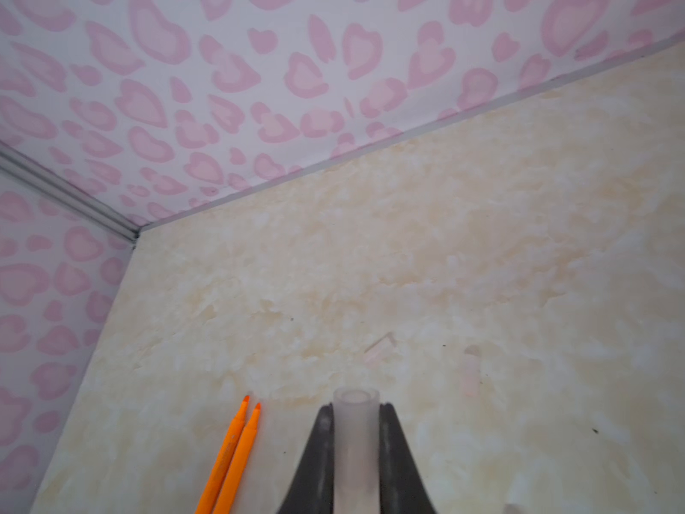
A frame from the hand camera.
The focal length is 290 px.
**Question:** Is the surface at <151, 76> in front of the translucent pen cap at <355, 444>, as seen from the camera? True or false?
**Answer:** false

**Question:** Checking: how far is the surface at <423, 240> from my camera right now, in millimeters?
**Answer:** approximately 365 mm

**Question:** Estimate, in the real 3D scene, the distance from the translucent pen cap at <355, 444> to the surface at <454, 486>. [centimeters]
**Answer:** approximately 24.2 cm

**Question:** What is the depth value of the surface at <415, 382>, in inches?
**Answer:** approximately 11.7 in

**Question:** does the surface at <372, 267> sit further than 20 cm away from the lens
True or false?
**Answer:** true

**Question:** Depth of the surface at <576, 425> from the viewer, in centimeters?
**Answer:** approximately 23.1 cm

